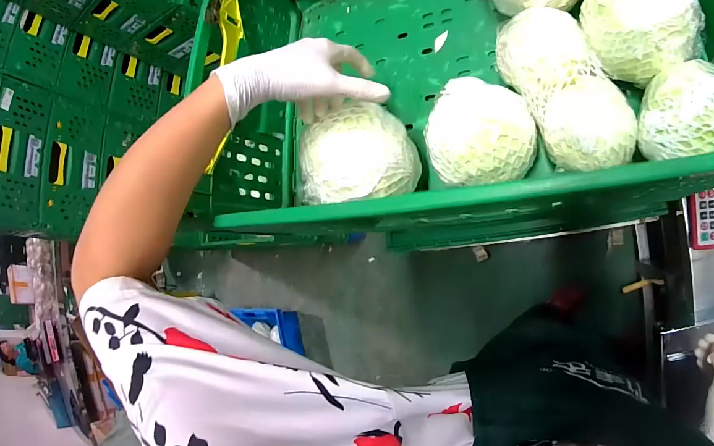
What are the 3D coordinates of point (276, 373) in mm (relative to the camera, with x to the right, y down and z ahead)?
(-59, 103, 244)

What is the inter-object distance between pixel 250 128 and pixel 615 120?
1.445ft

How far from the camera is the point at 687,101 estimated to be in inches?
8.50

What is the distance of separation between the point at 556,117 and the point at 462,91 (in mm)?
97

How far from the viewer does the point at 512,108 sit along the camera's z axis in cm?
32.7

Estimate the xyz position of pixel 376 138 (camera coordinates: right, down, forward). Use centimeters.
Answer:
(1.9, -8.3, 37.2)

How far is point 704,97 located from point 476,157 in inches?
8.65

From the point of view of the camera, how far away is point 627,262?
1073 millimetres

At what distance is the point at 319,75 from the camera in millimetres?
304

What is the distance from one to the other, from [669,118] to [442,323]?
1.341 m

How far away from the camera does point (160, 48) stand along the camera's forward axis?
1.034m

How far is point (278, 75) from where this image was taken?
29.7 cm

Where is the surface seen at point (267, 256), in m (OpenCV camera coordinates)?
(-0.446, 0.169, 1.848)

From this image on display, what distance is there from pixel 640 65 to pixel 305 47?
0.319 metres

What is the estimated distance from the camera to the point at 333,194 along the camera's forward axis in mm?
381

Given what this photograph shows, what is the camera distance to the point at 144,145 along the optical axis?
259 mm

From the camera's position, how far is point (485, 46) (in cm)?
42.8
